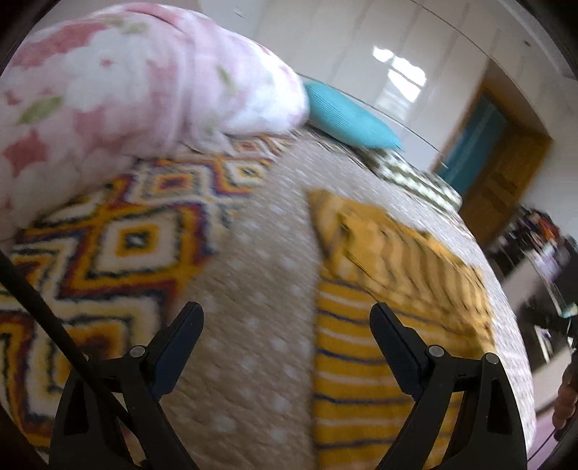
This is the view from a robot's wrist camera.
**I'd like the distance from the camera to the spot at pixel (x=104, y=281). Round it. Spell it out.**
Fifteen centimetres.

**Give me the range from the camera to the spot at pixel (x=279, y=305). Round it. Spell it out.**
Twenty centimetres.

**what depth is the spot at pixel (x=194, y=324) at
Round it. Spell it out.**
Ten centimetres.

**Can you see whether the spot at pixel (x=459, y=307) or the spot at pixel (x=185, y=345) is farther from the camera?**
The spot at pixel (x=459, y=307).

**distance camera the spot at pixel (x=353, y=203)
Round it. Spell it out.**
Thirty-nine centimetres.

